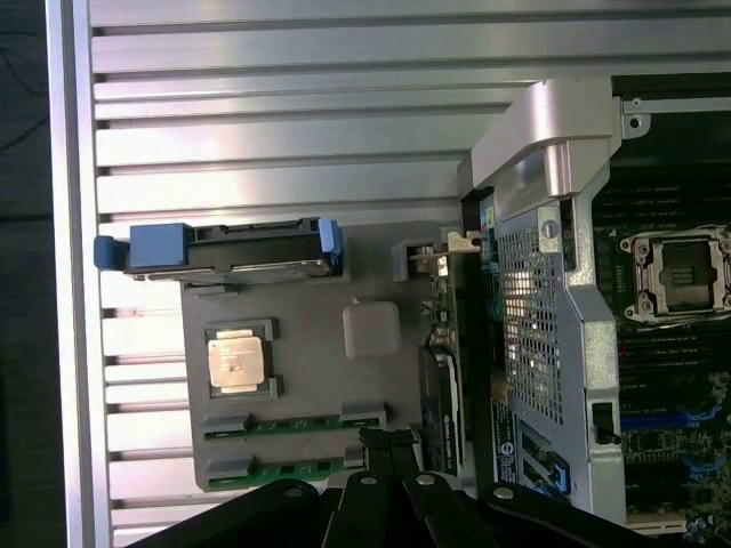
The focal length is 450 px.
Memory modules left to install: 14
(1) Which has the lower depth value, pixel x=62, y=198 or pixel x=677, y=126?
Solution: That would be pixel x=677, y=126.
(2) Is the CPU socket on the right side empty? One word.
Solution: Yes
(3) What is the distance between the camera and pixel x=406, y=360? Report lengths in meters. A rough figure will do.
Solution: Maybe 0.37 metres.
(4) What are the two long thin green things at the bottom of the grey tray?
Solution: RAM sticks
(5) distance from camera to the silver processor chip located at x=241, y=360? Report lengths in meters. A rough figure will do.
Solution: 0.35 metres.
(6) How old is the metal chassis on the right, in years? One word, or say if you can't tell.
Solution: Unknown
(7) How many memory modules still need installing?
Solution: There are 14 memory modules left to install.
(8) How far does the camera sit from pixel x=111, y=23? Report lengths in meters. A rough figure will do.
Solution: Maybe 0.38 metres.
